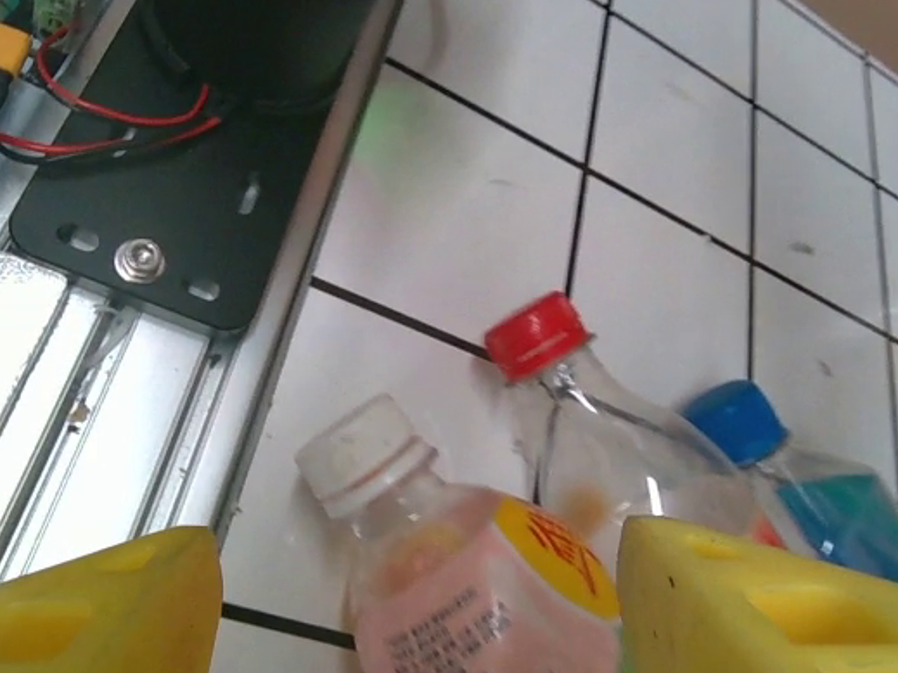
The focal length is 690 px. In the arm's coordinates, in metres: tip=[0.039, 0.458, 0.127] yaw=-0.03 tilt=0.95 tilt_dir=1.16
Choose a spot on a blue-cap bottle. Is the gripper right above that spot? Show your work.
Blue-cap bottle: pixel (791, 462)
Going straight down, the gripper lands at: (229, 574)
Gap right in the picture ≈ 0.238 m
Gap up in the picture ≈ 0.043 m
Picture right, in the arm's axes = (cos(yaw), sin(yaw)) = (cos(-0.03), sin(-0.03)) = (1.000, -0.030)
Picture up, in the arm's axes = (-sin(yaw), cos(yaw)) = (0.030, 1.000)
Move = gap right * picture right + gap up * picture up = 0.238 * (1.000, -0.030) + 0.043 * (0.030, 1.000) = (0.239, 0.036) m
New position = tip + move = (0.039, 0.458) + (0.239, 0.036) = (0.278, 0.494) m
Length of the move = sqrt(0.239^2 + 0.036^2) = 0.242 m
Lined up (within 0.02 m)? 0.242 >= 0.02, so no
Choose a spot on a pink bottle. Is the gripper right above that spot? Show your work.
Pink bottle: pixel (454, 628)
Going straight down, the gripper lands at: (229, 574)
Gap right in the picture ≈ 0.034 m
Gap up in the picture ≈ -0.013 m
Picture right, in the arm's axes = (cos(yaw), sin(yaw)) = (cos(-0.03), sin(-0.03)) = (1.000, -0.030)
Picture up, in the arm's axes = (-sin(yaw), cos(yaw)) = (0.030, 1.000)
Move = gap right * picture right + gap up * picture up = 0.034 * (1.000, -0.030) + (-0.013) * (0.030, 1.000) = (0.034, -0.014) m
New position = tip + move = (0.039, 0.458) + (0.034, -0.014) = (0.073, 0.444) m
Length of the move = sqrt(0.034^2 + (-0.014)^2) = 0.037 m
Lined up (within 0.02 m)? 0.037 >= 0.02, so no
